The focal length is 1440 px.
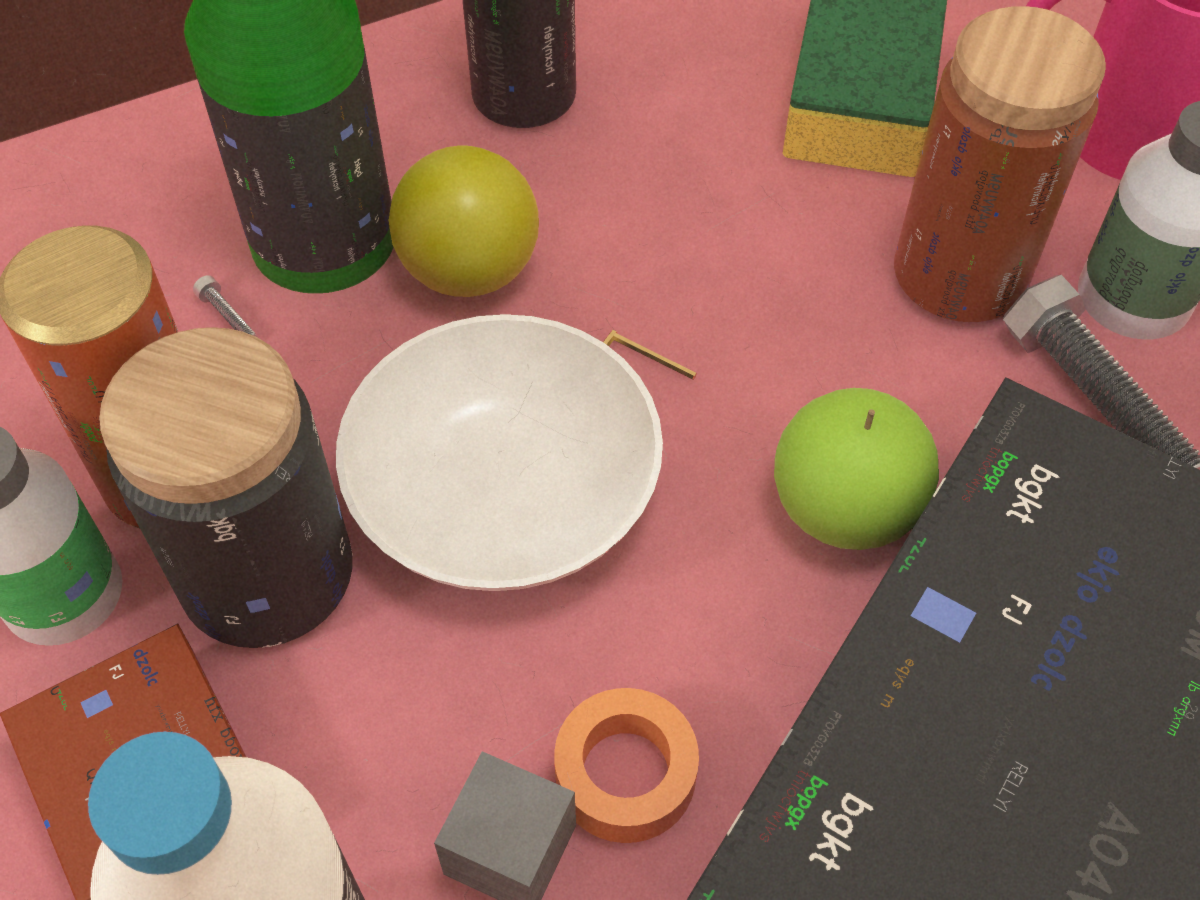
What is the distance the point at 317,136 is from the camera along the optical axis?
1.924 ft

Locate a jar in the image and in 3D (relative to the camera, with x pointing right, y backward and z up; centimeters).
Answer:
[228,484], at (-12.1, -47.0, -1.1)

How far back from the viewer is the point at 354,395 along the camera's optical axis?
1.943 ft

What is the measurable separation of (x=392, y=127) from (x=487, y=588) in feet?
0.934

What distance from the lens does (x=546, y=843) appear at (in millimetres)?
488

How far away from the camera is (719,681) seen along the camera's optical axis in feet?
1.835

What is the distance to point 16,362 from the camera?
643mm

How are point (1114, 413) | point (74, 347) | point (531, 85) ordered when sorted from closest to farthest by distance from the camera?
point (74, 347), point (1114, 413), point (531, 85)

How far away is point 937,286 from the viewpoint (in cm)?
63.6

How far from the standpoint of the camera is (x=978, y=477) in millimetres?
548

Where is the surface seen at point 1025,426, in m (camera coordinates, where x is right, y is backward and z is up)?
(0.166, -0.561, 0.009)

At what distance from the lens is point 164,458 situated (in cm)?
46.9

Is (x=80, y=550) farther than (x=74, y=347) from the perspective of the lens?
Yes

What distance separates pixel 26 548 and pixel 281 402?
114 mm

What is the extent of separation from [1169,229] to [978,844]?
275 millimetres

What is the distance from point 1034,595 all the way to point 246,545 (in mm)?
281

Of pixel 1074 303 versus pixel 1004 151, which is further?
pixel 1074 303

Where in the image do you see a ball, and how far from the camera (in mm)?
(463,221), 611 mm

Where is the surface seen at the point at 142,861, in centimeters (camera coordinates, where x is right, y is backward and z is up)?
(-10.4, -32.7, -9.3)
